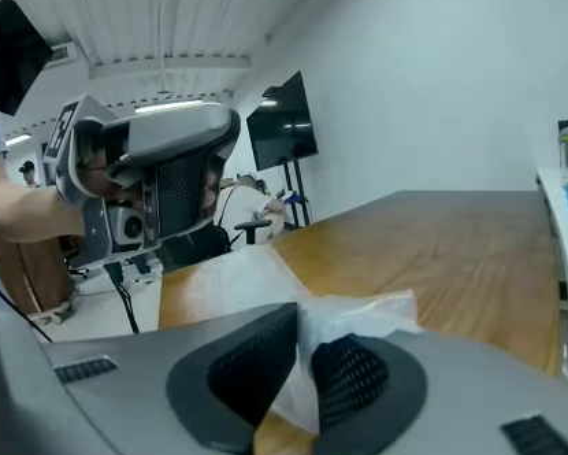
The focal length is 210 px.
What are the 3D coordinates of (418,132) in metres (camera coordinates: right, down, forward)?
(0.833, -0.579, 1.034)

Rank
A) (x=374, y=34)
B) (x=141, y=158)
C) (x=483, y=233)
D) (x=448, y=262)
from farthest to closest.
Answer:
(x=374, y=34)
(x=483, y=233)
(x=448, y=262)
(x=141, y=158)

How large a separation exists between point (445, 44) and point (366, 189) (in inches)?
45.65

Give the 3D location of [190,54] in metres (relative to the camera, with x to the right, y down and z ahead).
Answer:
(-1.351, -2.291, 2.135)

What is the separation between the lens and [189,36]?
5.832 ft

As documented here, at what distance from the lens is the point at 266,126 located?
1.949 metres

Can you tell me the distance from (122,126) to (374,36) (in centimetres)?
168.8

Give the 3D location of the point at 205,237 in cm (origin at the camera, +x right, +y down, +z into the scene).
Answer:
(-44.6, 6.4, 116.7)

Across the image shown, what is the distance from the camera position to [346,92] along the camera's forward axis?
1.385 metres

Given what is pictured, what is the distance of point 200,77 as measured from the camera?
2.799m

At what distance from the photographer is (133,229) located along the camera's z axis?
0.150 meters

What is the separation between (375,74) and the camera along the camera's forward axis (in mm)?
1113

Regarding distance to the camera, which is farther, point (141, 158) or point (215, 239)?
point (215, 239)

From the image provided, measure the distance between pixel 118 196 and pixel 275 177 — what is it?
280.8cm

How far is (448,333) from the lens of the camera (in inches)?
6.19

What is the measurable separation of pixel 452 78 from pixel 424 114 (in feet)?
0.875

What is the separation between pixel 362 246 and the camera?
40.6 centimetres

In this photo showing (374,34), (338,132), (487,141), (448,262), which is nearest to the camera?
(448,262)

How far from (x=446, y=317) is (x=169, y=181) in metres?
0.295

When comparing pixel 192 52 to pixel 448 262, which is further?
pixel 192 52

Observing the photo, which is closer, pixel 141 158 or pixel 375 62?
pixel 141 158

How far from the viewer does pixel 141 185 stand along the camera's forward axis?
0.507 ft

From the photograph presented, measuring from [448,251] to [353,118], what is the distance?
1480 mm
